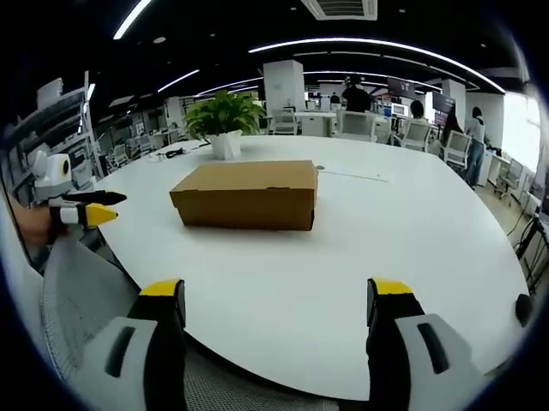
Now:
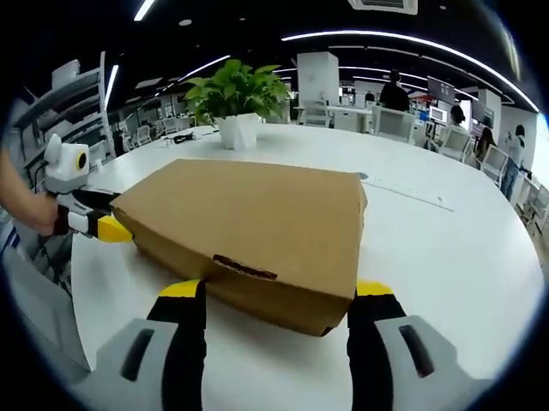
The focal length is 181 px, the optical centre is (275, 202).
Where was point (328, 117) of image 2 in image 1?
[296, 123]
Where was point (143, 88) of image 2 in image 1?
[116, 106]
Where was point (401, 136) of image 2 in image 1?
[363, 134]
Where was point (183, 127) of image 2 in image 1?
[157, 143]
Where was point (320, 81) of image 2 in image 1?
[286, 89]
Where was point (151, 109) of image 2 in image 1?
[123, 127]
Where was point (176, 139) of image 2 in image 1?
[168, 155]
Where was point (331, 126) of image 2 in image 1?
[299, 132]
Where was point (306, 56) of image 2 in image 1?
[272, 66]
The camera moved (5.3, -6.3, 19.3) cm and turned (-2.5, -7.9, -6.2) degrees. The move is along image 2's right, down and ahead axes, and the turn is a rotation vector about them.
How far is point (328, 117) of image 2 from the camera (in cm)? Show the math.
Match in image 1: (296, 123)
Lens distortion: too large to triangulate
Depth ~ 275.7 cm
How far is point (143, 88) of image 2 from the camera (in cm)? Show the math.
Match in image 1: (116, 106)
Lens distortion: too large to triangulate
Depth ~ 397.7 cm
